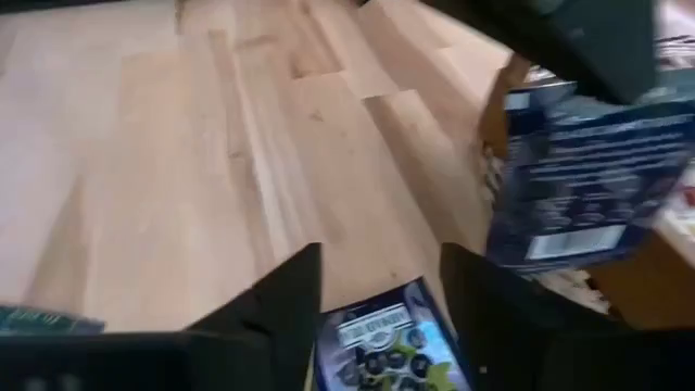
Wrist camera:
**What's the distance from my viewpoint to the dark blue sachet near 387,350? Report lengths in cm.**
roughly 15.3 centimetres

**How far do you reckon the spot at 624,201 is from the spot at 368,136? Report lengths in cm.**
roughly 16.2 centimetres

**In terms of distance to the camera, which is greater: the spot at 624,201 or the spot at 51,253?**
the spot at 51,253

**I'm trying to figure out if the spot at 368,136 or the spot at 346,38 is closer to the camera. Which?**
the spot at 368,136

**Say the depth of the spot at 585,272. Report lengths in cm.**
roughly 18.1 centimetres

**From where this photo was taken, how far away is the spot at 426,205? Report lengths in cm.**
roughly 21.1 centimetres

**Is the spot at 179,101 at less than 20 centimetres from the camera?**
no

